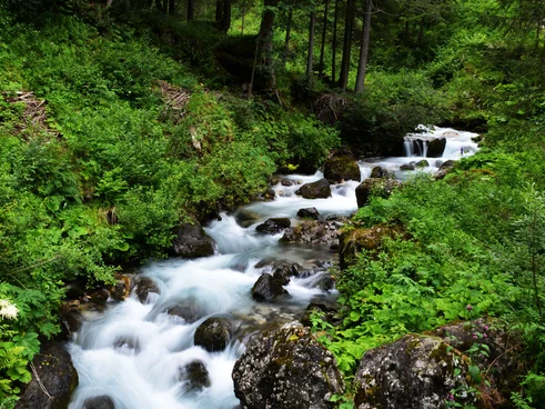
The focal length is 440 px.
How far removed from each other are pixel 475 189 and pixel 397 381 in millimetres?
5898

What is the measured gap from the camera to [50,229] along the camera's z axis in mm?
7181

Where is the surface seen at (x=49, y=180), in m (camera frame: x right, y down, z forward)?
(-4.07, -0.44, 7.93)

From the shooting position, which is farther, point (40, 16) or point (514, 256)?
point (40, 16)

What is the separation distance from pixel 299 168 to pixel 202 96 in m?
4.72

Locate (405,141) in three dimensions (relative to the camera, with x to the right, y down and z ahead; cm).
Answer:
(576, -272, 1951)

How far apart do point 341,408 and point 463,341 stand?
143 centimetres

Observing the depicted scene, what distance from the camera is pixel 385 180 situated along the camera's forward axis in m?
10.9

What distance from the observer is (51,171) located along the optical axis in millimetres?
7962

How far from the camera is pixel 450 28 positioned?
32.2 metres

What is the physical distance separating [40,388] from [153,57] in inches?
460

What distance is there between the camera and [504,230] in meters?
7.40

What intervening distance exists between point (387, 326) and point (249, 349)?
1.68 meters

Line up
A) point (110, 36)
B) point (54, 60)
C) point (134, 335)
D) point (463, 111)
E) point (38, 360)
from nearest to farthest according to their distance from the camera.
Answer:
point (38, 360) → point (134, 335) → point (54, 60) → point (110, 36) → point (463, 111)

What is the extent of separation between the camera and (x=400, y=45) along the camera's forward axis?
33135 mm

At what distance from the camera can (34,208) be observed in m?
7.26

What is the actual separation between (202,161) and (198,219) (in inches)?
75.5

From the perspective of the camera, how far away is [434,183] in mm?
10116

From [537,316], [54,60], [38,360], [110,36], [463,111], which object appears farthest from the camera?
[463,111]

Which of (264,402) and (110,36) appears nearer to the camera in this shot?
(264,402)

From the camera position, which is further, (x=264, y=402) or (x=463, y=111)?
(x=463, y=111)

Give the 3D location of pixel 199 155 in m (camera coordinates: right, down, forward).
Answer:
(-2.02, -1.36, 12.15)

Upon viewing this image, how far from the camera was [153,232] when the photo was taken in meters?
8.82
